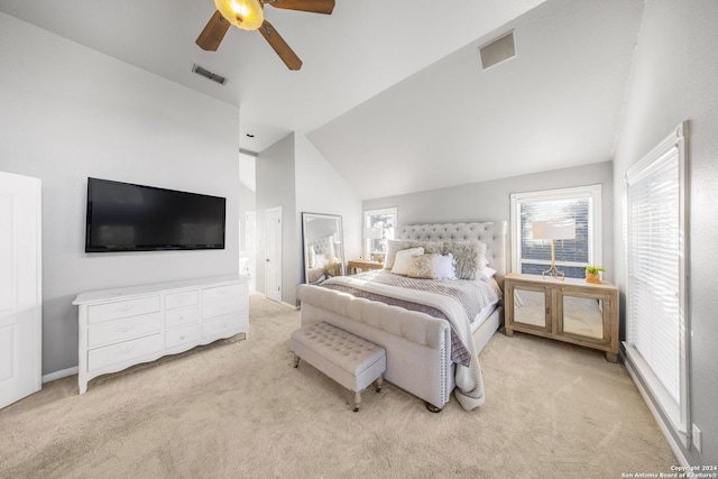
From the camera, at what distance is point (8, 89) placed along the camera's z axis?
2041mm

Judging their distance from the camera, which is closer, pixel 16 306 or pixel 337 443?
pixel 337 443

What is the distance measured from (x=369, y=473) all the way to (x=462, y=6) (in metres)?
3.32

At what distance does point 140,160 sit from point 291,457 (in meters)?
3.25

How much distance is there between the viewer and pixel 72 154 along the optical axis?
7.51 feet

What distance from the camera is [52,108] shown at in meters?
2.21

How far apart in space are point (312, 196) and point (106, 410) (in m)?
3.58

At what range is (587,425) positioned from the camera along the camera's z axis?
1.62 meters

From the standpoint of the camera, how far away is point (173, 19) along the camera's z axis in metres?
2.05

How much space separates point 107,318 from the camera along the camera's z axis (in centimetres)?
208

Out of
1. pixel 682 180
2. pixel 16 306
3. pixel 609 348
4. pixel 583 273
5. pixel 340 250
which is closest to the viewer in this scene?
pixel 682 180

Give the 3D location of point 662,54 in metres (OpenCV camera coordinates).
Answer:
(2.04, -1.25, 1.58)

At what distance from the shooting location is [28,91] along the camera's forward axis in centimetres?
212

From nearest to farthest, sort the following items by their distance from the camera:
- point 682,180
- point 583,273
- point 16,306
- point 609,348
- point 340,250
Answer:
point 682,180, point 16,306, point 609,348, point 583,273, point 340,250

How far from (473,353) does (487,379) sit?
49cm

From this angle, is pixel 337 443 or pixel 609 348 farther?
pixel 609 348

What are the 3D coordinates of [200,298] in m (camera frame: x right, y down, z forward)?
(-1.78, 0.67, 2.64)

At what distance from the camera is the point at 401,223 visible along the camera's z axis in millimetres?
4957

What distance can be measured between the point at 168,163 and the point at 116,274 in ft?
4.47

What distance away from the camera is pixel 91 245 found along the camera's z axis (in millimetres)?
2311

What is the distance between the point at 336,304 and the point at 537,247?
10.6ft

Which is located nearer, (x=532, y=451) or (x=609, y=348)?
(x=532, y=451)

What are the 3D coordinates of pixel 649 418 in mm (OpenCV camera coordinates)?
(2035, 1259, 1650)
